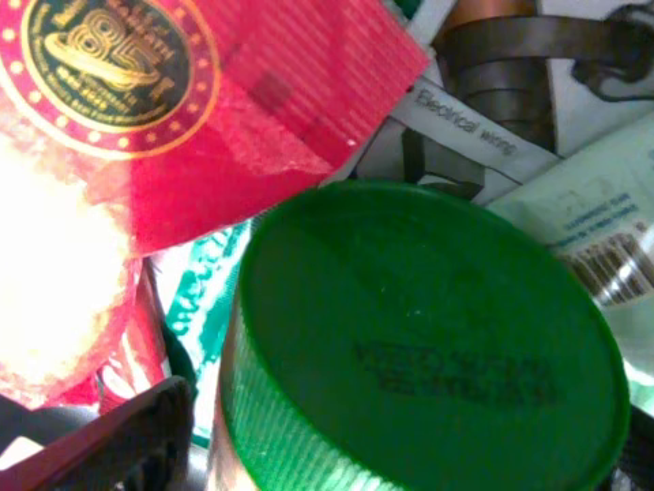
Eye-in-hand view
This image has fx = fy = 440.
(1) Need depth of the surface at (259, 115) from the camera. (in cm) Just the number.
Solution: 7
(2) Estimate the distance from the camera to the surface at (229, 244). (in cm) Just the number.
Solution: 12
(3) Which of the surface at (574, 75) or the surface at (115, 393) is the shorter distance from the camera?
Solution: surface at (574, 75)
(4) Please give distance of the surface at (563, 57) from the surface at (3, 195). (in cm) Just the number.
Solution: 10
(5) Could you work out the distance between the surface at (229, 244) and the surface at (574, 75), in cm? Just the number.
Solution: 9
(6) How far does the surface at (3, 195) lie from the point of view of this shot, in cm? Just the number.
Solution: 8
(7) What is the distance between the camera and the surface at (510, 70), in cm? Just the number.
Solution: 7
